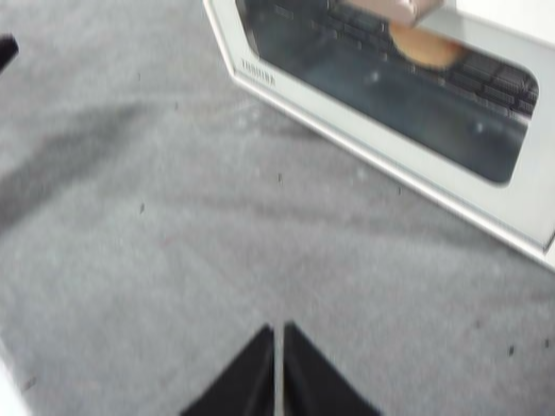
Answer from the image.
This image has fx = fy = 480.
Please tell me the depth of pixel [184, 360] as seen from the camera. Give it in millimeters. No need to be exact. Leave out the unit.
333
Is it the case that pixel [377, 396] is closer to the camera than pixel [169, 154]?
Yes.
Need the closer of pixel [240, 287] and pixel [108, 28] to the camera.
pixel [240, 287]
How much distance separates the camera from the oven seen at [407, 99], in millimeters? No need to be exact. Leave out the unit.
395
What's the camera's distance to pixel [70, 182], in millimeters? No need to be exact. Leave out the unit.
449
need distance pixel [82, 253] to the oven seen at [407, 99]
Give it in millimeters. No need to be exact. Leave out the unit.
298
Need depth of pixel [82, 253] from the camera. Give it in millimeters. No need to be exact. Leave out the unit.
401
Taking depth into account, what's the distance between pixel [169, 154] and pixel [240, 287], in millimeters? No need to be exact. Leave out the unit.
157
